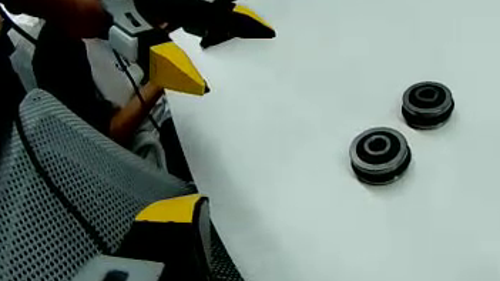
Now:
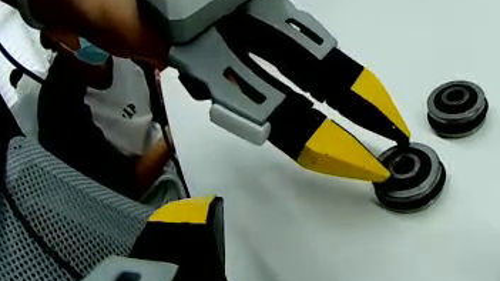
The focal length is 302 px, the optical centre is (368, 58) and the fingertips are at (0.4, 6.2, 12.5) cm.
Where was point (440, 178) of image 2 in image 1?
[405, 159]
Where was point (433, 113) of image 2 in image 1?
[407, 106]
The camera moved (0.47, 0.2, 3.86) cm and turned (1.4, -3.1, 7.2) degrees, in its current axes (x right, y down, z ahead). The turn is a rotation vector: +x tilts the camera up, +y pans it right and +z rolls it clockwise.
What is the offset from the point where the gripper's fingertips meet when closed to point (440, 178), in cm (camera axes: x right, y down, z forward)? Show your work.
Same point in image 1: (405, 159)
Lens distortion: too large to triangulate
Estimated depth ≈ 15.6 cm
Right of the camera ≈ 4.0 cm
Down from the camera ≈ 6.7 cm
Offset = (right, down, depth) - fingertips = (4.0, 6.7, 15.6) - (0.4, 6.2, 12.5) = (3.6, 0.5, 3.1) cm
Between the fingers? no
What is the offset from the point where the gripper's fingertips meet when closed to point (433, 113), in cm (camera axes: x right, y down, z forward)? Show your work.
Same point in image 1: (407, 106)
Lens distortion: small
Corrected for the turn = (407, 106) rotated by (-1.4, 3.1, -7.2) degrees = (430, 108)
Parallax in y = 108 - 113 = -5 px, too small to triangulate
Estimated depth ≈ 19.8 cm
Right of the camera ≈ 4.4 cm
Down from the camera ≈ 3.7 cm
Offset = (right, down, depth) - fingertips = (4.4, 3.7, 19.8) - (0.4, 6.2, 12.5) = (4.0, -2.5, 7.3) cm
Between the fingers? no
